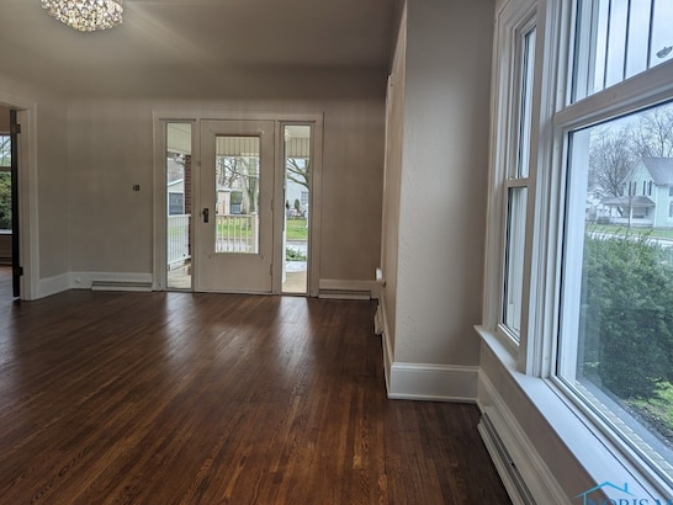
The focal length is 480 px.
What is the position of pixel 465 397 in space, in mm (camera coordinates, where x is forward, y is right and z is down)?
(2827, 743, 837)

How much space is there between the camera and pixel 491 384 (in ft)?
8.22

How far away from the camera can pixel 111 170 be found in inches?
231

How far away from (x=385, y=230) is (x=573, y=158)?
2982mm

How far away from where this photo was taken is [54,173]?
219 inches

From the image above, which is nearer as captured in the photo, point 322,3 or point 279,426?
point 279,426

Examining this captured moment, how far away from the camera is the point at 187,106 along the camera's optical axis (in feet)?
18.9

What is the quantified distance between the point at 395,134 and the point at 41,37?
3626 mm

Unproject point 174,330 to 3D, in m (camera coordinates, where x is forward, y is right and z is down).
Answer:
(4.22, -1.44, 0.69)

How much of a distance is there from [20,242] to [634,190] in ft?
18.9

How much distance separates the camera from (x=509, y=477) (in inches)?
76.7

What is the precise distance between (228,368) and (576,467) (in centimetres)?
235

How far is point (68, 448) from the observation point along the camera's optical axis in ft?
7.12

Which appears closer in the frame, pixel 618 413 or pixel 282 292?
pixel 618 413

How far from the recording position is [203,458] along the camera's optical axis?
2134mm

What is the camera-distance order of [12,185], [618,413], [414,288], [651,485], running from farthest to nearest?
[12,185], [414,288], [618,413], [651,485]

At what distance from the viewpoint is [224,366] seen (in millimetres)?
3329

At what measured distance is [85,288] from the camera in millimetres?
5944

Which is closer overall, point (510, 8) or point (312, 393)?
point (510, 8)

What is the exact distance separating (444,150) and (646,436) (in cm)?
177

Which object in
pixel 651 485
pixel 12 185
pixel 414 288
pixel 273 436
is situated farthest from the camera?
pixel 12 185

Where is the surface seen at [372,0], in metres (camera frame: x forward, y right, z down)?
(3.73, 0.28, -1.97)

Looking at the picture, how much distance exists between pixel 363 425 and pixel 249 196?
12.7 feet
